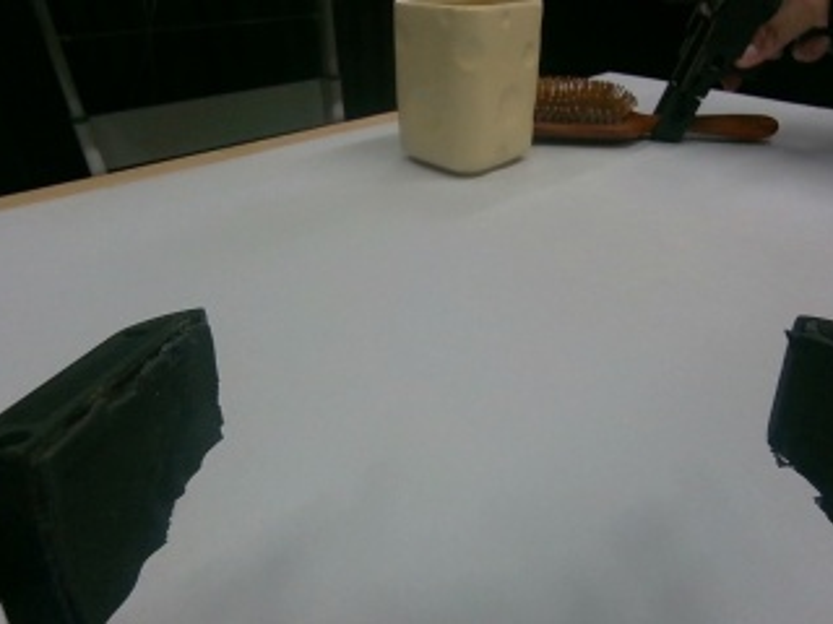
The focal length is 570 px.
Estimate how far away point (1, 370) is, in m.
0.23
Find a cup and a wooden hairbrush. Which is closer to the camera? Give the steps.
Cup: at (464, 40), depth ~ 35.6 cm
Wooden hairbrush: at (587, 110), depth ~ 45.7 cm
Depths: 35.6 < 45.7
Closer to the camera: cup
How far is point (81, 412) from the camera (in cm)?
6.3
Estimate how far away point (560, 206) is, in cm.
36.6
